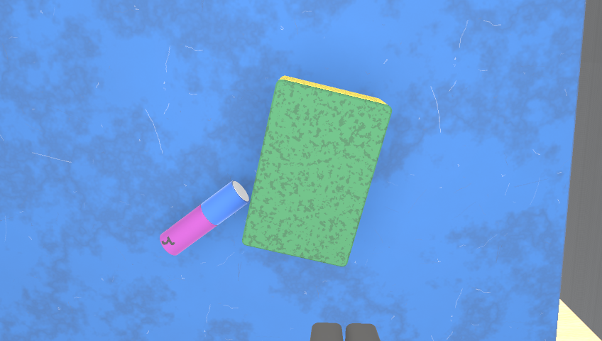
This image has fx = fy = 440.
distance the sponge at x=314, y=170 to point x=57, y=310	23.2 centimeters
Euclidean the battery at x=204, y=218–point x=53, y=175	11.2 centimeters
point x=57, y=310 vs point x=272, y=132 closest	point x=272, y=132
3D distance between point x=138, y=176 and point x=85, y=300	11.0 centimeters
